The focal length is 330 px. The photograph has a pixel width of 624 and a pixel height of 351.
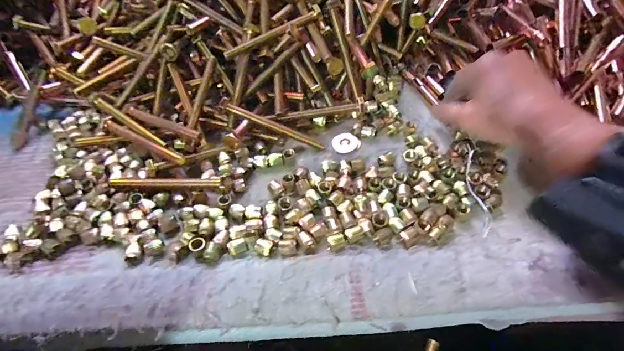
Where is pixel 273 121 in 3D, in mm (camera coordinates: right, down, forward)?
(-37, -52, 321)

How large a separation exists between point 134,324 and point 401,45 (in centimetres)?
37.3

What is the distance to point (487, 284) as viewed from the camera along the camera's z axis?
0.23 m

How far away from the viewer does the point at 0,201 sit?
0.30 metres

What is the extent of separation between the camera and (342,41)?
1.111 ft

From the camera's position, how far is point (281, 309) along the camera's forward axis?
0.24 m

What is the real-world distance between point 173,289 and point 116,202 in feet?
0.33

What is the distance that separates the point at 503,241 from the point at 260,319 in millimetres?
190

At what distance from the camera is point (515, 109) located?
0.25m

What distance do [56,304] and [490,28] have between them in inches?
18.58

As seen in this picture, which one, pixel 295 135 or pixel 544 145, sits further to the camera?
pixel 295 135

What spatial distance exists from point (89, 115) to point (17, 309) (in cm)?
20.7

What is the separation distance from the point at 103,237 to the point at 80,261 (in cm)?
2.3

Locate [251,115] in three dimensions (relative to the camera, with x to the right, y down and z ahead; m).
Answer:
(-0.057, -0.056, 0.316)

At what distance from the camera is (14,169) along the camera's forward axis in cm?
32.9

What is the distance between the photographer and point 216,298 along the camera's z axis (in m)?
0.24

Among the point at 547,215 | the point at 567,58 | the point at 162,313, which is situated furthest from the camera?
the point at 567,58

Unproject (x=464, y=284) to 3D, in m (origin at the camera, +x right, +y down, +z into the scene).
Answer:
(0.105, 0.075, 0.230)

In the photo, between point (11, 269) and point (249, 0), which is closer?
point (11, 269)

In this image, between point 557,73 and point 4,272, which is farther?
point 557,73

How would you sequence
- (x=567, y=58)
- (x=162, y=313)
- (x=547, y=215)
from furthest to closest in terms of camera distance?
1. (x=567, y=58)
2. (x=162, y=313)
3. (x=547, y=215)

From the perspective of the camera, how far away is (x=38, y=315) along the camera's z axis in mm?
238

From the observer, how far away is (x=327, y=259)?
25.3 centimetres
